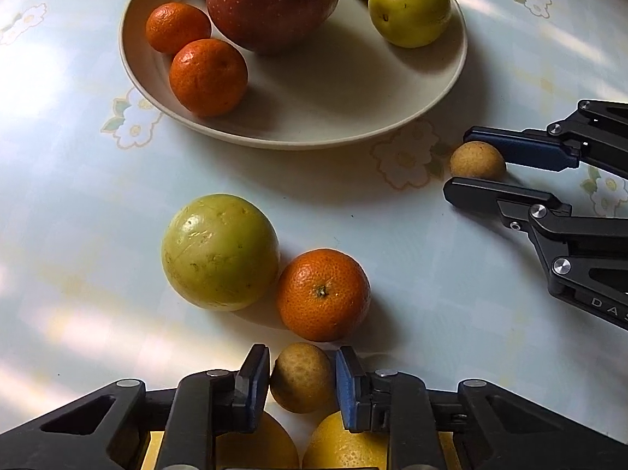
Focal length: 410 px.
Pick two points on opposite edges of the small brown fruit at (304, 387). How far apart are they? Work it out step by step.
True size: about 2.6 cm
Opposite edges: (304, 342), (304, 414)
Size in the image = 414 - 342 = 72 px
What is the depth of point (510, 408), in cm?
7.9
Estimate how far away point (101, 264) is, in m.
0.167
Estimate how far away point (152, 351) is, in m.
0.159
